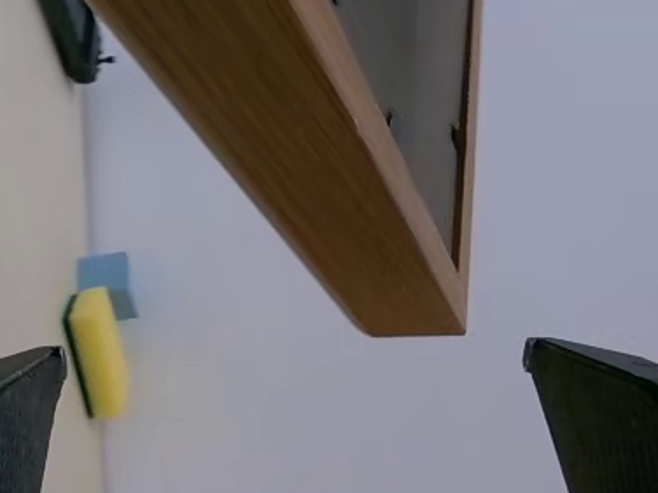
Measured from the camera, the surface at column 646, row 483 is 79 millimetres away.
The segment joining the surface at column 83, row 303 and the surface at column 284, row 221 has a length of 408 millimetres.
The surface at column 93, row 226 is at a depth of 605 millimetres.
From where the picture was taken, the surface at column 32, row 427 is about 84 millimetres away.
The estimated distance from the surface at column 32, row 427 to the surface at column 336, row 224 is 57 millimetres.
